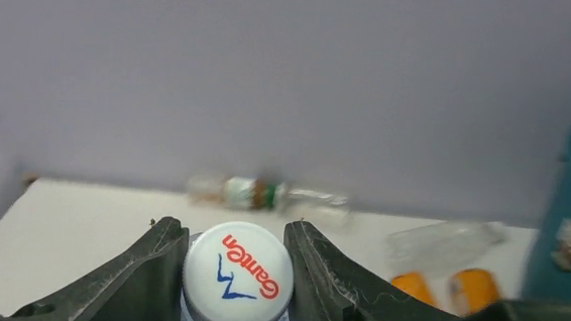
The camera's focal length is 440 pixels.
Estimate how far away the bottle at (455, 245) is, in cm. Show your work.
True size ~ 20.0 cm
Edges: (388, 260), (505, 235)
Size in the image = sqrt((505 - 388)**2 + (260 - 235)**2) = 120 px
Distance from the camera = focal length * true size / size in the image = 440 * 20.0 / 120 = 73.3 cm
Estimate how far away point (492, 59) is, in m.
0.586
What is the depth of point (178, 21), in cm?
64.7
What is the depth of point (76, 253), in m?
0.778
